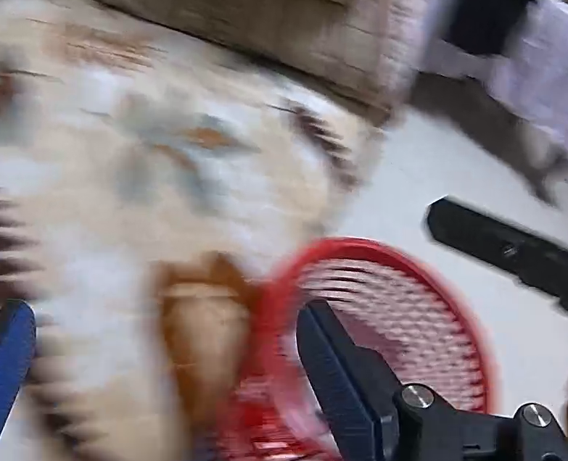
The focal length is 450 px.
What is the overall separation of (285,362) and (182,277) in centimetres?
8.7

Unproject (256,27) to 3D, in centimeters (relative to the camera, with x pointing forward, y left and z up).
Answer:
(52.7, 2.6, 25.6)

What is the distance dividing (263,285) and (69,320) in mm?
142

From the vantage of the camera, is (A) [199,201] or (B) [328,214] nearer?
(A) [199,201]

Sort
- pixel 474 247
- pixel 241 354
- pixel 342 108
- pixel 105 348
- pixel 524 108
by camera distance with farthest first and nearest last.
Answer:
pixel 524 108
pixel 342 108
pixel 241 354
pixel 105 348
pixel 474 247

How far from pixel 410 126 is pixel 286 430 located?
168.5cm

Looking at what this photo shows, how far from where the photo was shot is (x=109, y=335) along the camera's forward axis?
23.3 centimetres

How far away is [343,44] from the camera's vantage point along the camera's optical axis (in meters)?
0.52

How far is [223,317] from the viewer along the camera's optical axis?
28.7cm

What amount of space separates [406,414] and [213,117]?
0.38 m

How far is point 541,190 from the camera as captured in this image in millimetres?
1920

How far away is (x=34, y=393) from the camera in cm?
19.1

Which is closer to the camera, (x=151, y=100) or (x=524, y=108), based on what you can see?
(x=151, y=100)

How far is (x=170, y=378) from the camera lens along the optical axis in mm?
243

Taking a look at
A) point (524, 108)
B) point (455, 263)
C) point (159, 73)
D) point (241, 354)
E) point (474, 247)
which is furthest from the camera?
point (524, 108)

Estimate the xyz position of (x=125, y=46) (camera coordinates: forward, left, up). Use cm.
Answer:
(46.5, 17.8, 21.7)

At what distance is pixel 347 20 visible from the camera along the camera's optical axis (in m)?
0.52

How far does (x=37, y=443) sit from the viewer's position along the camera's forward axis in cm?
17.7

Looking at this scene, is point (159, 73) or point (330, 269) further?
point (159, 73)

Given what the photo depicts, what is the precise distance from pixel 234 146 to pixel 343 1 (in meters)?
0.26

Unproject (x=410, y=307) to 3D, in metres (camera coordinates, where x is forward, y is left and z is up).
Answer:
(0.384, -0.115, -0.069)

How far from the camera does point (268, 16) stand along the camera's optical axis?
52.5 centimetres

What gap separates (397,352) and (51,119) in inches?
13.95
